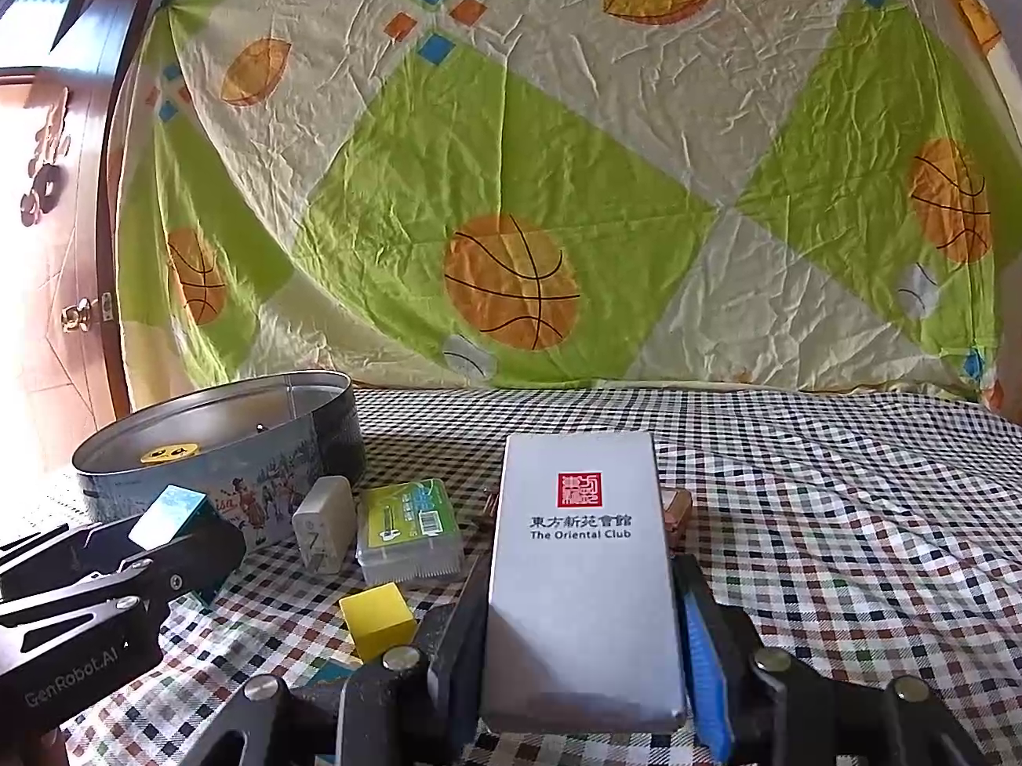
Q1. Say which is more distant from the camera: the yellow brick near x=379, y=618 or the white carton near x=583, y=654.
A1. It's the yellow brick.

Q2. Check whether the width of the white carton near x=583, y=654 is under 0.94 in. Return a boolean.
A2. False

